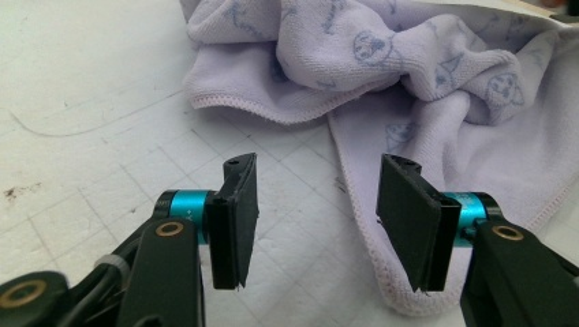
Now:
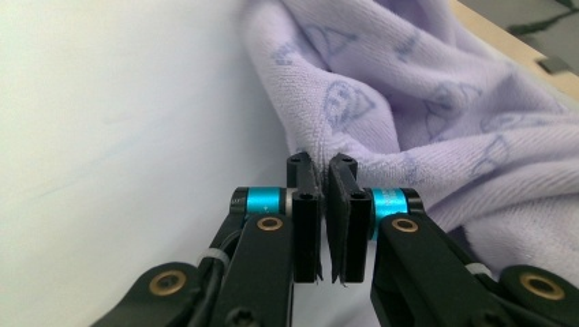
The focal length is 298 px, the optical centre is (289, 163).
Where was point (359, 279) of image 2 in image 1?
on the gripper
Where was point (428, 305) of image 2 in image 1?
on the gripper
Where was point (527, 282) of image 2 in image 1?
on the gripper
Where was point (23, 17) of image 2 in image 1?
out of view
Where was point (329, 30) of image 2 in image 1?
out of view
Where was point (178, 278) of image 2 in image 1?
on the gripper
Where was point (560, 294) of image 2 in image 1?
on the gripper
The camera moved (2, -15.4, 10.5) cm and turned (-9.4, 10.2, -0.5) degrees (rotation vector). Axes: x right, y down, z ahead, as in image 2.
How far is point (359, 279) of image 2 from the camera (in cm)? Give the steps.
Match in image 1: it moves with the camera, so can't triangulate
Depth ≈ 8.2 cm
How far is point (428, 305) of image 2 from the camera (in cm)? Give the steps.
Match in image 1: it moves with the camera, so can't triangulate
Depth ≈ 5.0 cm
